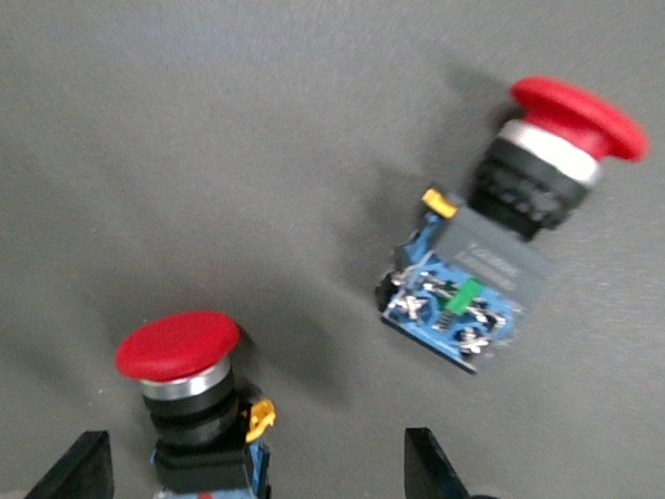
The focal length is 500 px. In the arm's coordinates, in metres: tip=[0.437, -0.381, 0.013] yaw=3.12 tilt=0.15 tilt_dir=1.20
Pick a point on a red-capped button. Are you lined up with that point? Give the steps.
Red-capped button: at (176, 345)
Spot straight below the gripper: (259, 462)
Offset right in the image: about -0.022 m
Offset up in the image: about 0.045 m
Image right, in the arm's axes = (cos(yaw), sin(yaw)) = (cos(3.12), sin(3.12)) = (-1.000, 0.022)
Image up, in the arm's axes = (-sin(yaw), cos(yaw)) = (-0.022, -1.000)
Move = offset right * image right + offset up * image up = -0.022 * (-1.000, 0.022) + 0.045 * (-0.022, -1.000) = (0.021, -0.045) m
New position = tip + move = (0.437, -0.381) + (0.021, -0.045) = (0.458, -0.426) m
Distance to move = sqrt(0.021^2 + (-0.045)^2) = 0.050 m
Lined up (within 0.02 m)? 0.050 >= 0.02, so no
